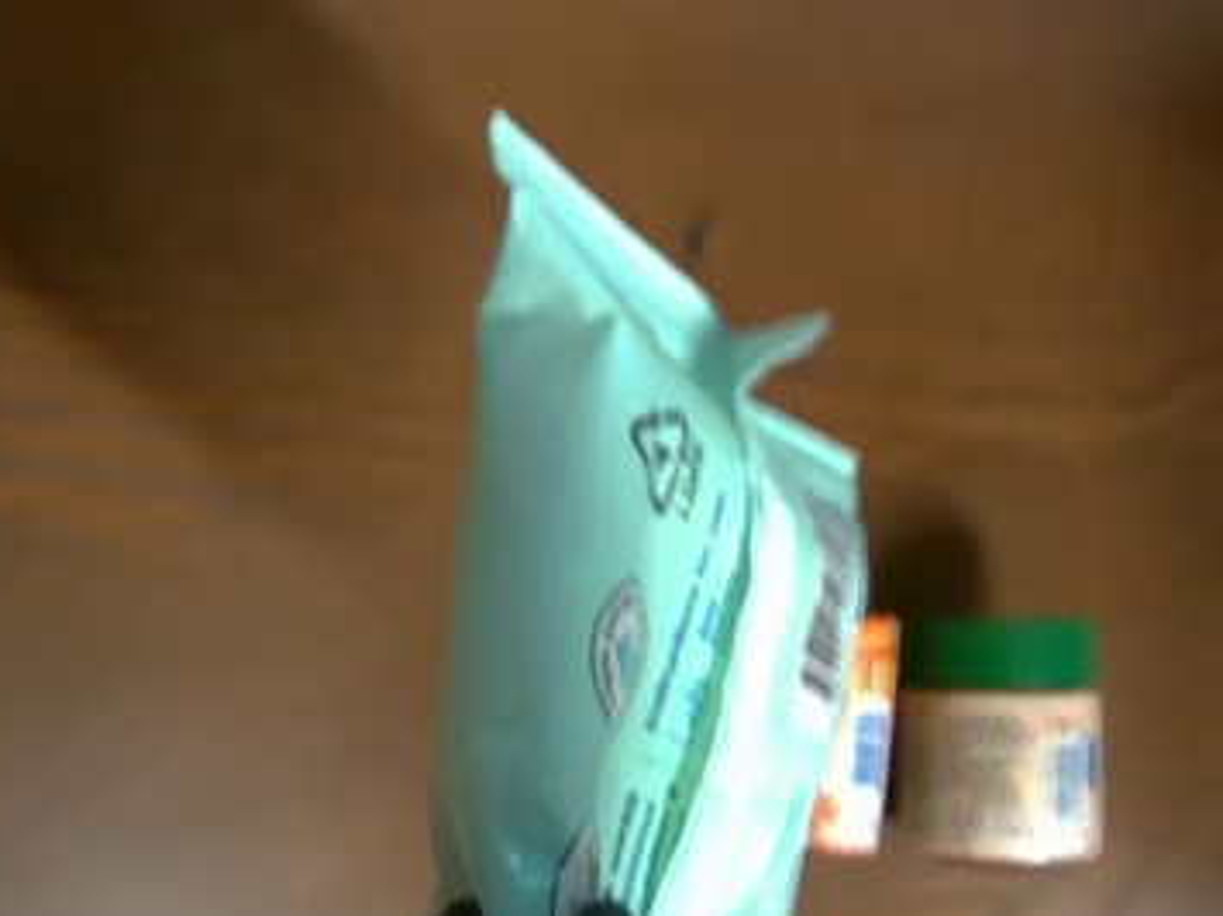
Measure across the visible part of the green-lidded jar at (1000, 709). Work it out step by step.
True span ~ 7.9 cm
Endpoints: (1000, 618), (1000, 859)
Apparent span = 859 - 618 = 241 px
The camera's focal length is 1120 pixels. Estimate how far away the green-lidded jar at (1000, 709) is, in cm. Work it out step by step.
Distance = focal length * true span / apparent span = 1120 * 7.9 / 241 = 36.7 cm
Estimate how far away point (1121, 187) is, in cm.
48.9
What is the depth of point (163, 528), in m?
0.305
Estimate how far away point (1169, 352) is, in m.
0.501
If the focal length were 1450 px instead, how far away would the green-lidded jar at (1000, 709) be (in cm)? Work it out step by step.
Distance = focal length * true span / apparent span = 1450 * 7.9 / 241 = 47.5 cm
